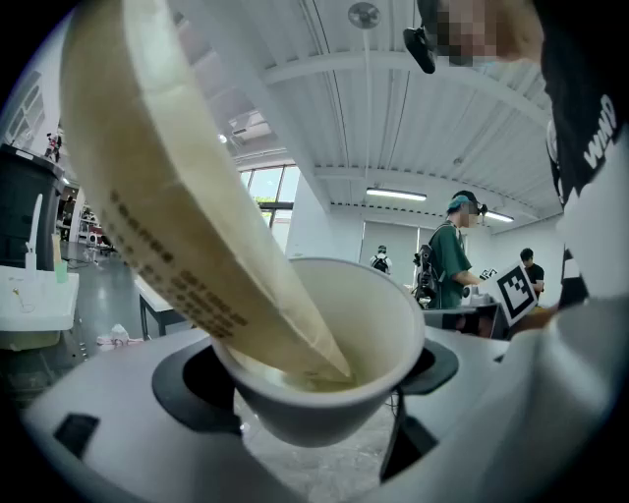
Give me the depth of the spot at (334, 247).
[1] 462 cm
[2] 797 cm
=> 1
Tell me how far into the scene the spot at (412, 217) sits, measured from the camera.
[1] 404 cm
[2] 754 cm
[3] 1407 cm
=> 1
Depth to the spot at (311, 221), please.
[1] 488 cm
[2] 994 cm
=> 1
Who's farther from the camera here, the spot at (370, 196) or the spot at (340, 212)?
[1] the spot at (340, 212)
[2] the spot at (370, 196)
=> 1
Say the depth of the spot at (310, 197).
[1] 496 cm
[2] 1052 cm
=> 1
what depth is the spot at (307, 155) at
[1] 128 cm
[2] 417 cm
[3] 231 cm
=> 3
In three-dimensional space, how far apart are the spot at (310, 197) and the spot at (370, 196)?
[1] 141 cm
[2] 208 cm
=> 2
